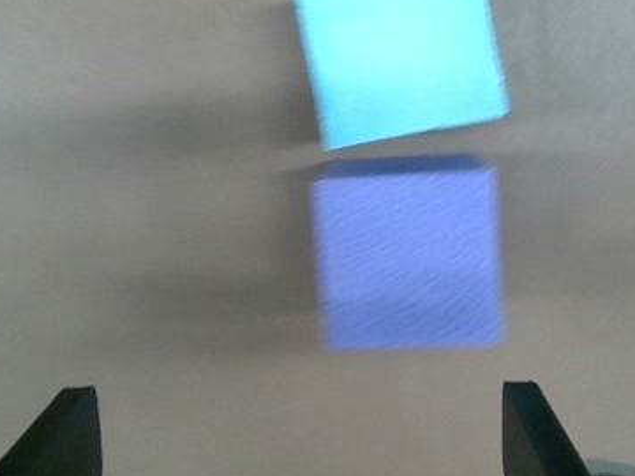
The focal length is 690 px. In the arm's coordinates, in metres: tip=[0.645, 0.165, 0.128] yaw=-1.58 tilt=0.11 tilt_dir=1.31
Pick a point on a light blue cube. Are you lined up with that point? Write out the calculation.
Light blue cube: pixel (399, 43)
Spot straight below the gripper: (334, 301)
Gap right in the picture ≈ 0.023 m
Gap up in the picture ≈ 0.087 m
Picture right, in the arm's axes = (cos(yaw), sin(yaw)) = (cos(-1.58), sin(-1.58)) = (-0.009, -1.000)
Picture up, in the arm's axes = (-sin(yaw), cos(yaw)) = (1.000, -0.009)
Move = gap right · picture right + gap up · picture up = 0.023 · (-0.009, -1.000) + 0.087 · (1.000, -0.009) = (0.087, -0.024) m
New position = tip + move = (0.645, 0.165) + (0.087, -0.024) = (0.732, 0.141) m
Distance to move = √(0.087² + (-0.024)²) = 0.090 m
Lined up (within 0.02 m)? 0.090 ≥ 0.02, so no
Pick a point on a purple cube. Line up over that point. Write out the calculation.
Purple cube: pixel (408, 254)
Spot straight below the gripper: (334, 301)
Gap right in the picture ≈ 0.025 m
Gap up in the picture ≈ 0.016 m
Picture right, in the arm's axes = (cos(yaw), sin(yaw)) = (cos(-1.58), sin(-1.58)) = (-0.009, -1.000)
Picture up, in the arm's axes = (-sin(yaw), cos(yaw)) = (1.000, -0.009)
Move = gap right · picture right + gap up · picture up = 0.025 · (-0.009, -1.000) + 0.016 · (1.000, -0.009) = (0.016, -0.025) m
New position = tip + move = (0.645, 0.165) + (0.016, -0.025) = (0.661, 0.140) m
Distance to move = √(0.016² + (-0.025)²) = 0.030 m
Already lined up (within 0.02 m)? 0.030 ≥ 0.02, so no
